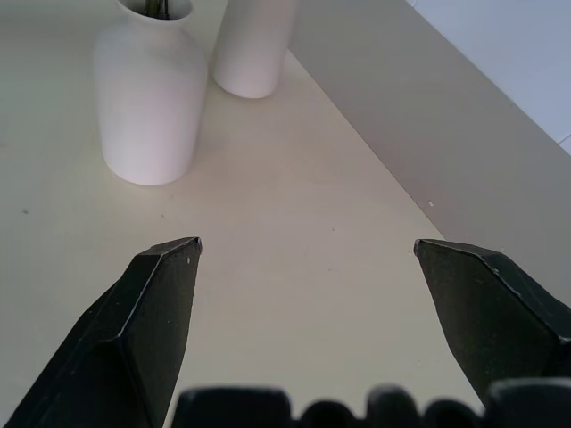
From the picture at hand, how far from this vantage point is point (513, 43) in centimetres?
61.5

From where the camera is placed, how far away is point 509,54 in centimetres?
62.4

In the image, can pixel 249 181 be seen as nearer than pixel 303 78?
Yes

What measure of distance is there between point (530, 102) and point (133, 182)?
67.4cm

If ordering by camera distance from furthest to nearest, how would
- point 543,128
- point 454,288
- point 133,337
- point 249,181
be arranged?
point 543,128 > point 249,181 > point 454,288 > point 133,337

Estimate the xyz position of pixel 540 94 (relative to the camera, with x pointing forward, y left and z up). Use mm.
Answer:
(605, -451, 208)

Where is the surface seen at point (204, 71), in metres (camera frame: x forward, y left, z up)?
(0.255, 0.055, 0.104)

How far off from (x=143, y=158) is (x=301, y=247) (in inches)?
6.39

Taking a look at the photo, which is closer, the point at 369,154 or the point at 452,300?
the point at 452,300

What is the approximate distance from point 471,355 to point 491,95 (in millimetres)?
739

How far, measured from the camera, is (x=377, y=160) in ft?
1.511

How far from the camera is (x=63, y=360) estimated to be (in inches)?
2.19

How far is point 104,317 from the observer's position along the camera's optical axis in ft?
0.202

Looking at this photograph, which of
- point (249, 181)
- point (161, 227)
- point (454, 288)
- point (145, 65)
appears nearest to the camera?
point (454, 288)

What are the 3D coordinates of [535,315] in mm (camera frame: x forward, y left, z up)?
(62, -45, -18)

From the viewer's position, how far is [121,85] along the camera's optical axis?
9.07 inches

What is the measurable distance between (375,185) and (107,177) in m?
0.296

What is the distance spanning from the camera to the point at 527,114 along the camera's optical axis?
0.633m

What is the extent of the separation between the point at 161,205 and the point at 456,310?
0.273 m

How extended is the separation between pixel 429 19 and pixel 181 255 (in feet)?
2.636

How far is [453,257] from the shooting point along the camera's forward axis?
0.085 meters

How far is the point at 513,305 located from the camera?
0.066 meters

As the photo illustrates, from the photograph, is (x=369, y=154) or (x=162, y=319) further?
(x=369, y=154)
